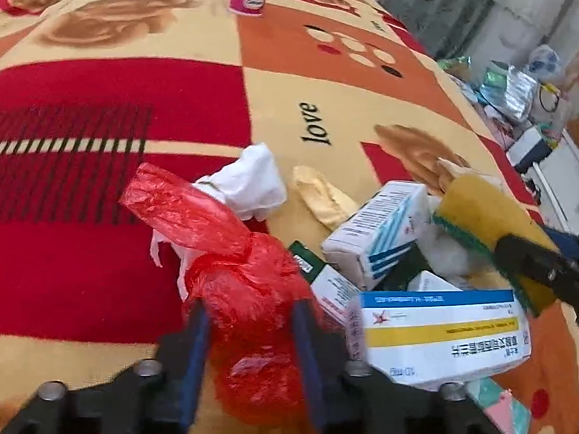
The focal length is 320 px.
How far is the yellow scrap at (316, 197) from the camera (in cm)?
20.1
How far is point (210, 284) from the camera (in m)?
0.116
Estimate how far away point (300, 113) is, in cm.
26.6
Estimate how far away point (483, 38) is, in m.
1.568
